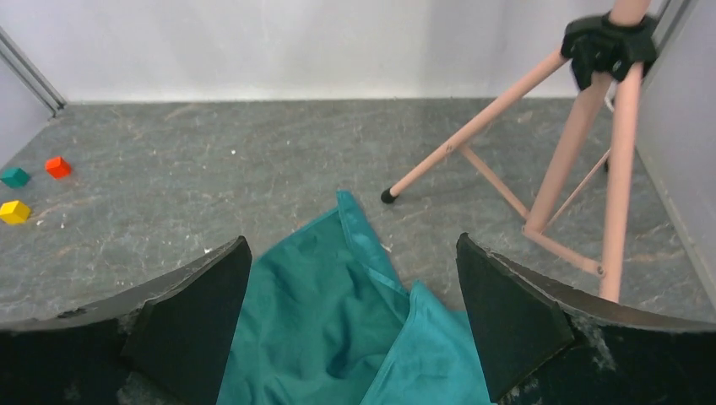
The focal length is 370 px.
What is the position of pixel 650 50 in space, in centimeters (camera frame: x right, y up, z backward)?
(19.1, 10.0, -23.4)

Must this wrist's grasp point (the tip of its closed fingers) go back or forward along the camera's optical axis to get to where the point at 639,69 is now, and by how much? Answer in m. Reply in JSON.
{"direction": "forward", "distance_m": 0.089}

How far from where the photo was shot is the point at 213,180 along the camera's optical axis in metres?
0.600

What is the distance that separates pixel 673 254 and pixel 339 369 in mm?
413

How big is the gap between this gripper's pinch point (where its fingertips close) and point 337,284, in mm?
315

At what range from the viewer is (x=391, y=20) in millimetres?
604

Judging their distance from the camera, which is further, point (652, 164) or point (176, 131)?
point (176, 131)

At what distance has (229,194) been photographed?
57.5cm

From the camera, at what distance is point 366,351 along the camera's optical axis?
39.9 cm

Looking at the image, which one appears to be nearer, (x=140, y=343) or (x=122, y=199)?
(x=140, y=343)

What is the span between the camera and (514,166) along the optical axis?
1.778ft

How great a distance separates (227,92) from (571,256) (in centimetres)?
68.4

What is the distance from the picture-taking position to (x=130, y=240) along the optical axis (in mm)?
537

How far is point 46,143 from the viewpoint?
72.8 centimetres

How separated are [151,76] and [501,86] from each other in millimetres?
703

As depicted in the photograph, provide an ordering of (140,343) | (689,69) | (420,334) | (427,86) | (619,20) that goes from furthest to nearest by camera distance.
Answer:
1. (427,86)
2. (689,69)
3. (420,334)
4. (619,20)
5. (140,343)

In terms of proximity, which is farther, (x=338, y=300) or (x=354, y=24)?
(x=354, y=24)

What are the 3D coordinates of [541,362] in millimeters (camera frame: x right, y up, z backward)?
(42, -36, -83)

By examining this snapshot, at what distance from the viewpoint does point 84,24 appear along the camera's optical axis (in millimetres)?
698

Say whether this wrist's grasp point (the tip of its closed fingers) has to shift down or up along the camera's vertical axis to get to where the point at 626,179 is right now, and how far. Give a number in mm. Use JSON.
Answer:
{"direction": "up", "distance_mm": 34}

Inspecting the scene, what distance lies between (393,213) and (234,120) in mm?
383

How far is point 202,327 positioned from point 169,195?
0.551 metres

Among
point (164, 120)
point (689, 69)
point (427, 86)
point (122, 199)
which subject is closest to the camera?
point (689, 69)

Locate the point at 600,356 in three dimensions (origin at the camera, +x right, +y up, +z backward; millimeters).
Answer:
(42, -26, -62)

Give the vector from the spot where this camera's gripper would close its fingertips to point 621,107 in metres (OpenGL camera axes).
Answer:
(0.185, 0.084, -0.101)

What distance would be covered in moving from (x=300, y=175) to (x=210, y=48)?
33.1 centimetres

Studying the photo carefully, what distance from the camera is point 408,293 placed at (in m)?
0.426
